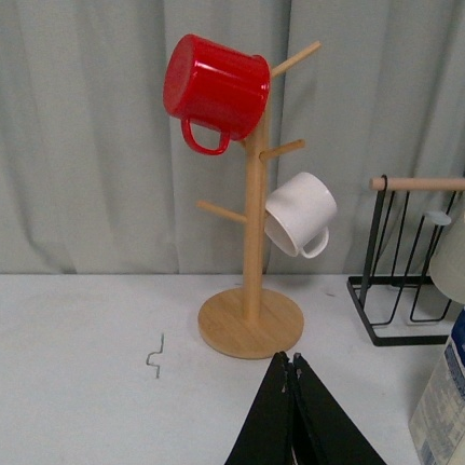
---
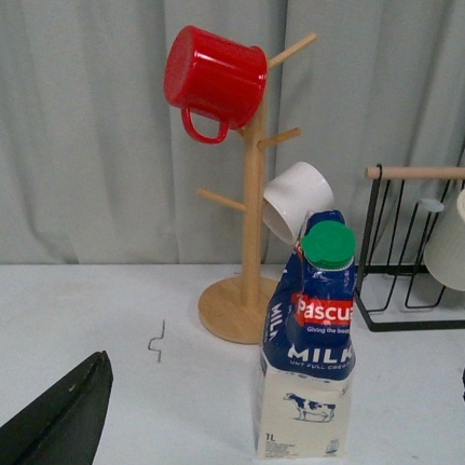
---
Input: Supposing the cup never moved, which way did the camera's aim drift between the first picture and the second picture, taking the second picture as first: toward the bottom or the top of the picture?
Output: The top
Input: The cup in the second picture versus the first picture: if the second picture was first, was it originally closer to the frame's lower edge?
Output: No
